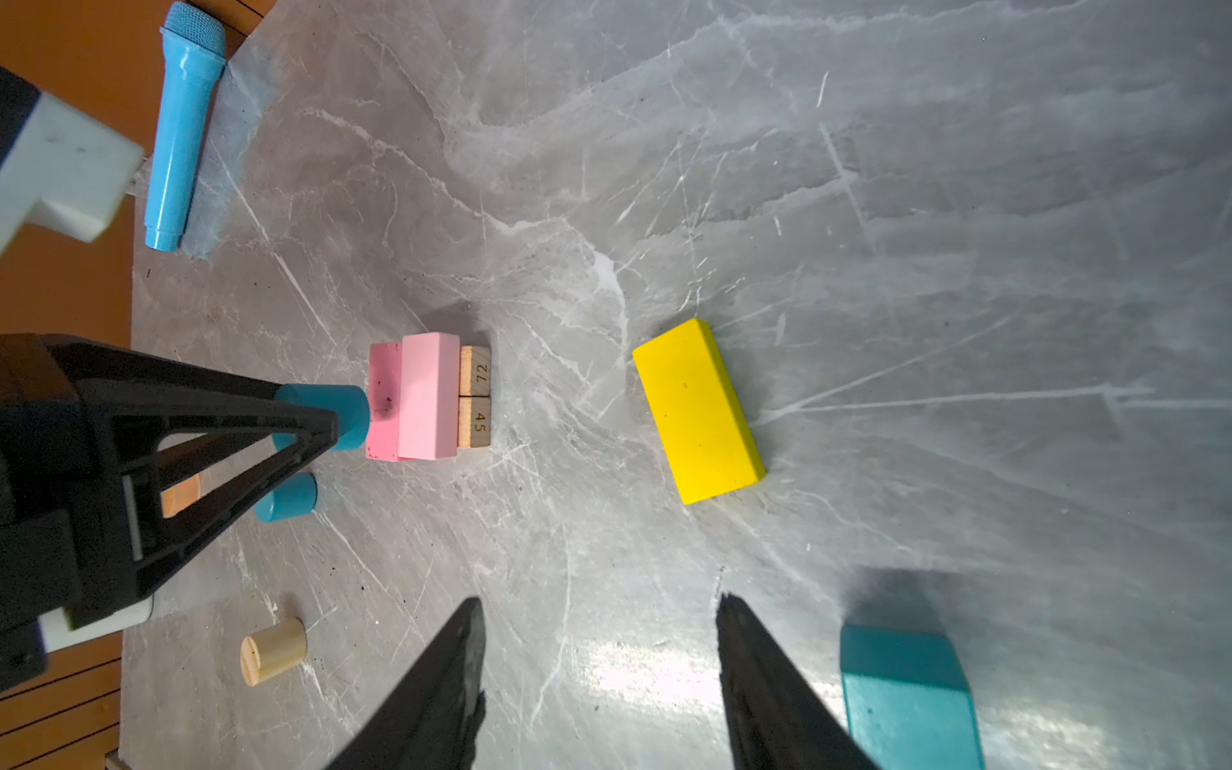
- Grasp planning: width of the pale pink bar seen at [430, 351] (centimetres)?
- roughly 3.1 cm
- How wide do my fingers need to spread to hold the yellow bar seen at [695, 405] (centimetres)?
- roughly 3.2 cm
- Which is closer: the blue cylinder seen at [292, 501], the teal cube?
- the teal cube
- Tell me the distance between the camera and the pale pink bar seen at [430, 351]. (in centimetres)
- roughly 21.9 cm
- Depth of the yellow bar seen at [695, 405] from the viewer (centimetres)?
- roughly 16.1 cm
